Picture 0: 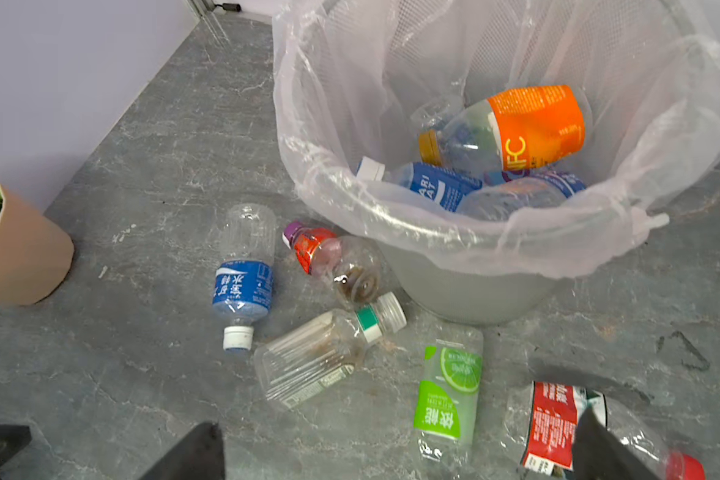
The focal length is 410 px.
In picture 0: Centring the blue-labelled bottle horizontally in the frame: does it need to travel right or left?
right
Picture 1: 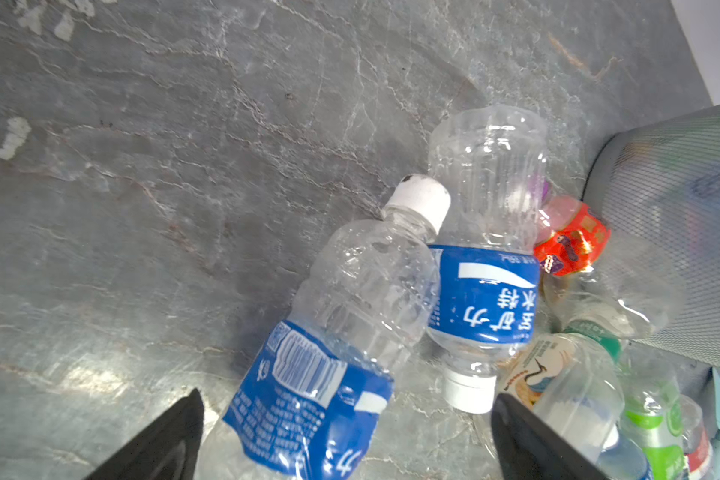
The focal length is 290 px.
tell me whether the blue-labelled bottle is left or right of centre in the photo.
right
